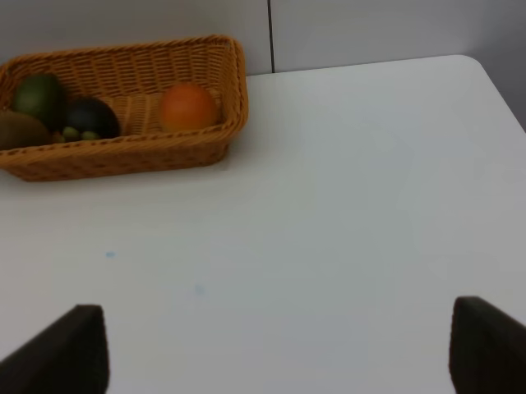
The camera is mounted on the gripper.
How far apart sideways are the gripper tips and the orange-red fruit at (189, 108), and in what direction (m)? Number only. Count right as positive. -0.081
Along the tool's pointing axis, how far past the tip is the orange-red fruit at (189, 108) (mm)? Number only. 440
